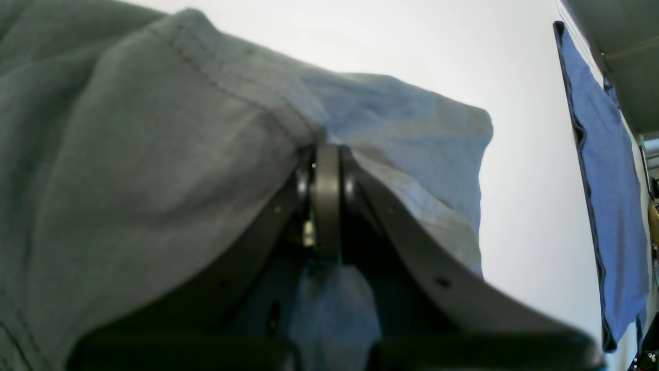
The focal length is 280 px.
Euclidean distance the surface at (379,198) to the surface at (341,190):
0.015 metres
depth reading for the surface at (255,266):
0.063 metres
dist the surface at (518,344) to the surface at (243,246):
0.057 metres
